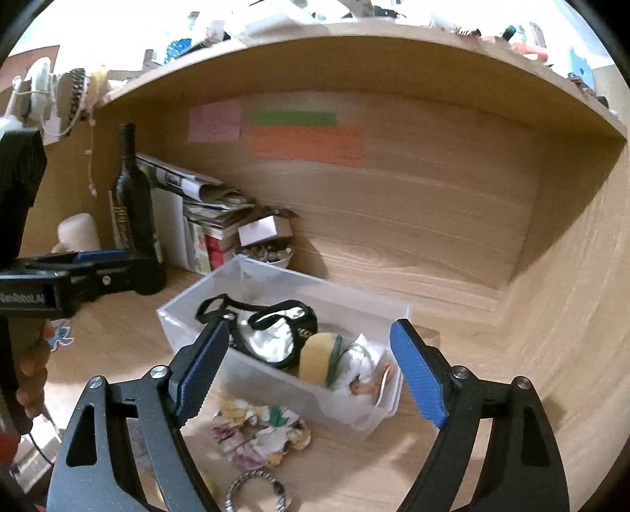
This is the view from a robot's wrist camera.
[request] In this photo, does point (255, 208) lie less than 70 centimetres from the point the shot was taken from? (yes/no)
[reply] Yes
